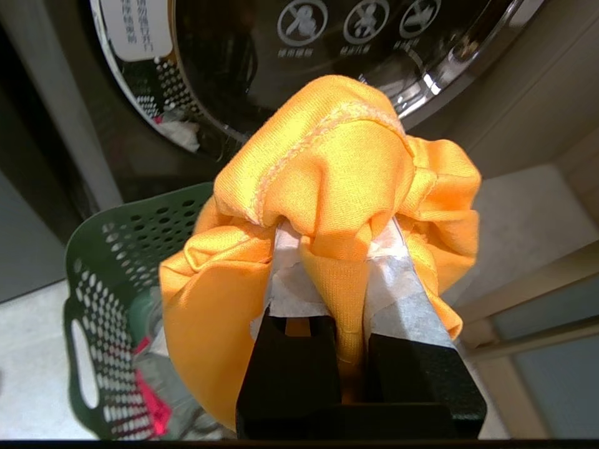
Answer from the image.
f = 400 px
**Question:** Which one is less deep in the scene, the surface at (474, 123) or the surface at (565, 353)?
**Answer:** The surface at (565, 353).

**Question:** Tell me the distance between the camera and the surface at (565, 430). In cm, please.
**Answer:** 69 centimetres.

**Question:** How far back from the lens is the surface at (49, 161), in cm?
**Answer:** 54 centimetres.

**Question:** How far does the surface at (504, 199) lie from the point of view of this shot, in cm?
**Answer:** 114 centimetres.

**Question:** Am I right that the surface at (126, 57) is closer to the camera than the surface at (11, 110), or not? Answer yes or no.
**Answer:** Yes.

